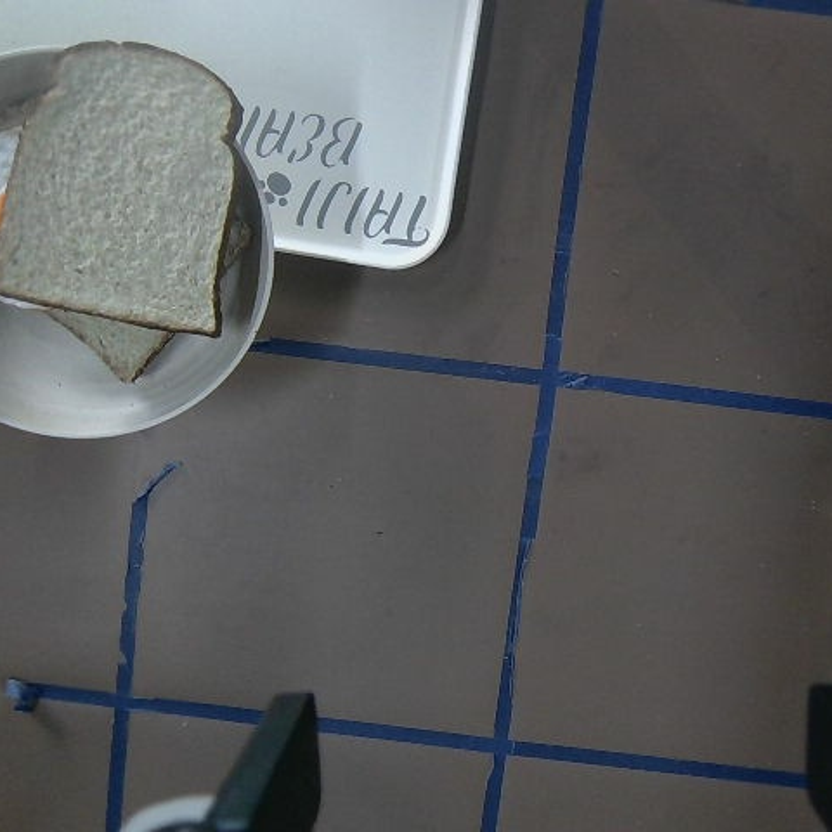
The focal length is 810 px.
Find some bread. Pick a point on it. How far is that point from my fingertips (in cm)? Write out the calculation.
Where the fingertips would meet: pixel (556, 706), depth ≈ 16.0 cm
Bread: pixel (122, 182), depth ≈ 36.9 cm
Ahead = object depth - fingertip depth = 36.9 - 16.0 = 20.9 cm
Right of the fingertips ≈ -18.4 cm
Down from the fingertips ≈ -16.4 cm
Total distance = √(ahead² + right² + down²) = √(20.9² + (-18.4)² + (-16.4)²) = 32.3 cm
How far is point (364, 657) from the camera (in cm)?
51.2
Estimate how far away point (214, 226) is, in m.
0.37
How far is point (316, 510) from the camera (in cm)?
50.3
